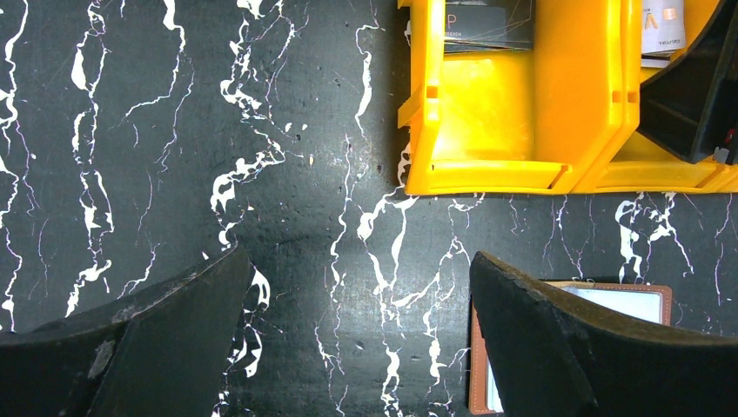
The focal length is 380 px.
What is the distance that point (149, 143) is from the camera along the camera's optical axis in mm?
262

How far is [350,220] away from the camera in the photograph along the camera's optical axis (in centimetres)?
28.1

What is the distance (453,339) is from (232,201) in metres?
0.198

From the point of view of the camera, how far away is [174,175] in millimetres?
265

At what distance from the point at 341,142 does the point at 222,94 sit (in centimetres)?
9.2

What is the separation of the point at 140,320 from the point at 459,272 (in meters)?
0.247

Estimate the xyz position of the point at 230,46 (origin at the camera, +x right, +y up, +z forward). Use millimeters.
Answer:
(-94, 119, 267)

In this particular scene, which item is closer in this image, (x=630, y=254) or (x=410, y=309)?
(x=410, y=309)

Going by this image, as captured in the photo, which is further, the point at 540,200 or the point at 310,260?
the point at 540,200

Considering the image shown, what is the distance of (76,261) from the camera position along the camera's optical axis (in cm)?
25.9

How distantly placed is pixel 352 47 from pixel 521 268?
0.215 m

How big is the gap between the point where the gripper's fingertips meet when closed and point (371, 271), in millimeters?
138

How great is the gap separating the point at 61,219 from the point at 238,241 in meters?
0.120

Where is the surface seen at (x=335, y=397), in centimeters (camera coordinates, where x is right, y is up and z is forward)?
(-2.0, -14.0, 28.3)

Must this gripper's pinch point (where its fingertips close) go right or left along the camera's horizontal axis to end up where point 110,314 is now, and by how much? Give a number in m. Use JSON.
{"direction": "left", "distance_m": 0.054}

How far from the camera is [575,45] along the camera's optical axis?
24.5cm

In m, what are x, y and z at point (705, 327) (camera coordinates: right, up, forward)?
(0.297, -0.100, 0.321)

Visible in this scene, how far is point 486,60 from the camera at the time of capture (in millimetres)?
287

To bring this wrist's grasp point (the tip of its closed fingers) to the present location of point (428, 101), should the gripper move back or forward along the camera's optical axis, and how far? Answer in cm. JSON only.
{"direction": "forward", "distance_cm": 5.5}

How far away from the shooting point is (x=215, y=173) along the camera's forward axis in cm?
26.8

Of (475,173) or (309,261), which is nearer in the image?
(475,173)

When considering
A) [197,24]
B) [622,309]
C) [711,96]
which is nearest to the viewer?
[711,96]

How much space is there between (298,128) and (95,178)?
145 millimetres

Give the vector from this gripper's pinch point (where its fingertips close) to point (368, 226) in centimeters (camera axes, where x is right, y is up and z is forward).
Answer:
(0.7, 0.7, 13.4)

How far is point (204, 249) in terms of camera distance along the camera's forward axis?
0.269 meters

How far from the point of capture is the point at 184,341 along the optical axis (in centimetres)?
9.7

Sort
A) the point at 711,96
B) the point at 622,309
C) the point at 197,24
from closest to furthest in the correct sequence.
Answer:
the point at 711,96
the point at 197,24
the point at 622,309
